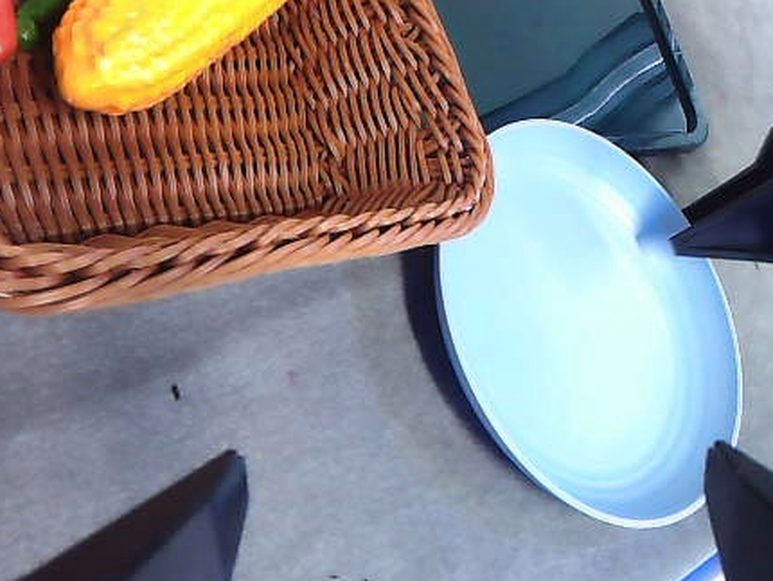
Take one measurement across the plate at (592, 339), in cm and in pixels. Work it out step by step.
True size ≈ 19.7 cm
Opposite edges: (492, 135), (682, 517)
Apparent size = √((682 - 492)² + (517 - 135)²) = 427 px
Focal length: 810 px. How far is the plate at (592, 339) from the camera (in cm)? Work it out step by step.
Distance from the camera = focal length × true size / apparent size = 810 × 19.7 / 427 = 37.4 cm
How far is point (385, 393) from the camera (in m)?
0.33
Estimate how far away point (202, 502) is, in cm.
10.4
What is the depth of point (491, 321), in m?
0.37
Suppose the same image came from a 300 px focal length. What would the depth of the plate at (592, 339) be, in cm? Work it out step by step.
Distance from the camera = focal length × true size / apparent size = 300 × 19.7 / 427 = 13.8 cm
